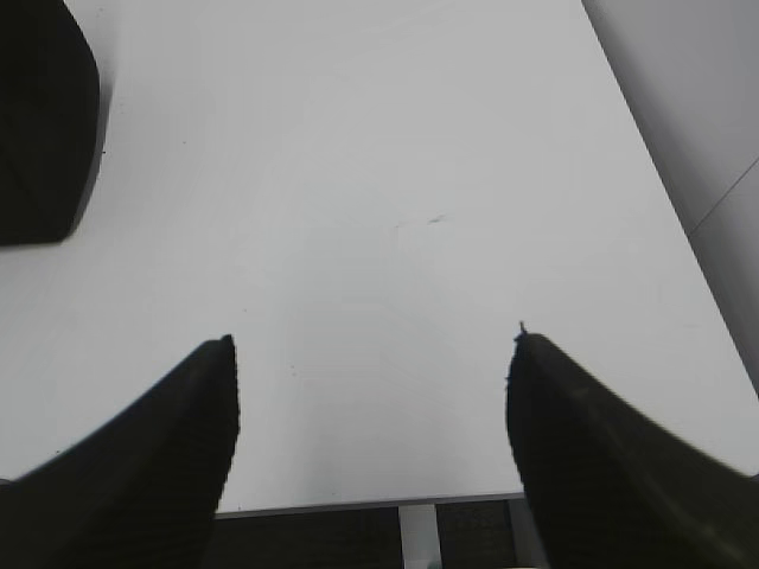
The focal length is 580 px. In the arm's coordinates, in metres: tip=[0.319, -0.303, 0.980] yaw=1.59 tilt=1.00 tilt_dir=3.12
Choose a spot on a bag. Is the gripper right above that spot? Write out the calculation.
Bag: pixel (42, 119)
Going straight down, the gripper lands at: (346, 534)
Error right in the picture ≈ -0.181 m
Error up in the picture ≈ 0.213 m
Picture right, in the arm's axes = (cos(yaw), sin(yaw)) = (cos(1.59), sin(1.59)) = (-0.019, 1.000)
Picture up, in the arm's axes = (-sin(yaw), cos(yaw)) = (-1.000, -0.019)
Move = error right × picture right + error up × picture up = -0.181 × (-0.019, 1.000) + 0.213 × (-1.000, -0.019) = (-0.210, -0.185) m
Goal = tip + move = (0.319, -0.303) + (-0.210, -0.185) = (0.109, -0.488) m
Length of the move = √((-0.210)² + (-0.185)²) = 0.280 m
Lined up (within 0.02 m)? 0.280 ≥ 0.02, so no
